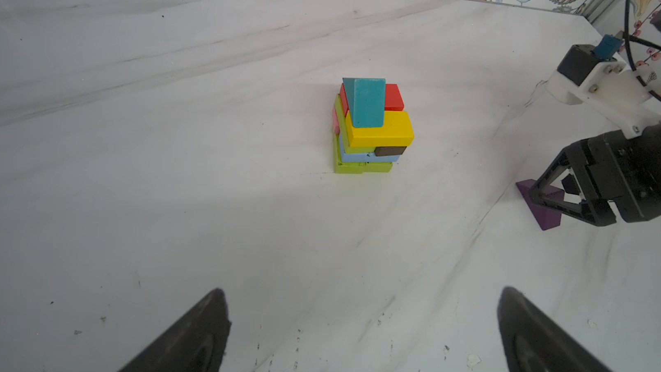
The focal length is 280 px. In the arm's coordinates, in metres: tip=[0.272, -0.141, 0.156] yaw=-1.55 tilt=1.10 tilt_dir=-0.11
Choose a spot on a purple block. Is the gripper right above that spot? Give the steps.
Purple block: at (544, 217)
Spot straight below the gripper: (316, 335)
Offset right in the image ≈ 0.245 m
Offset up in the image ≈ 0.104 m
Image right, in the arm's axes = (cos(yaw), sin(yaw)) = (cos(-1.55), sin(-1.55)) = (0.021, -1.000)
Image up, in the arm's axes = (-sin(yaw), cos(yaw)) = (1.000, 0.021)
Move = offset right · image right + offset up · image up = 0.245 · (0.021, -1.000) + 0.104 · (1.000, 0.021) = (0.109, -0.243) m
New position = tip + move = (0.272, -0.141) + (0.109, -0.243) = (0.381, -0.384) m
Distance to move = √(0.109² + (-0.243)²) = 0.266 m
Lined up (within 0.02 m)? 0.266 ≥ 0.02, so no
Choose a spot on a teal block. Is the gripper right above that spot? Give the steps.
Teal block: at (364, 90)
Spot straight below the gripper: (316, 335)
Offset right in the image ≈ 0.018 m
Offset up in the image ≈ 0.166 m
Image right, in the arm's axes = (cos(yaw), sin(yaw)) = (cos(-1.55), sin(-1.55)) = (0.021, -1.000)
Image up, in the arm's axes = (-sin(yaw), cos(yaw)) = (1.000, 0.021)
Move = offset right · image right + offset up · image up = 0.018 · (0.021, -1.000) + 0.166 · (1.000, 0.021) = (0.166, -0.015) m
New position = tip + move = (0.272, -0.141) + (0.166, -0.015) = (0.438, -0.156) m
Distance to move = √(0.166² + (-0.015)²) = 0.167 m
Lined up (within 0.02 m)? 0.167 ≥ 0.02, so no
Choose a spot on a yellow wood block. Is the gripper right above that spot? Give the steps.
Yellow wood block: at (394, 134)
Spot straight below the gripper: (316, 335)
Offset right in the image ≈ 0.053 m
Offset up in the image ≈ 0.144 m
Image right, in the arm's axes = (cos(yaw), sin(yaw)) = (cos(-1.55), sin(-1.55)) = (0.021, -1.000)
Image up, in the arm's axes = (-sin(yaw), cos(yaw)) = (1.000, 0.021)
Move = offset right · image right + offset up · image up = 0.053 · (0.021, -1.000) + 0.144 · (1.000, 0.021) = (0.145, -0.050) m
New position = tip + move = (0.272, -0.141) + (0.145, -0.050) = (0.417, -0.191) m
Distance to move = √(0.145² + (-0.050)²) = 0.153 m
Lined up (within 0.02 m)? 0.153 ≥ 0.02, so no
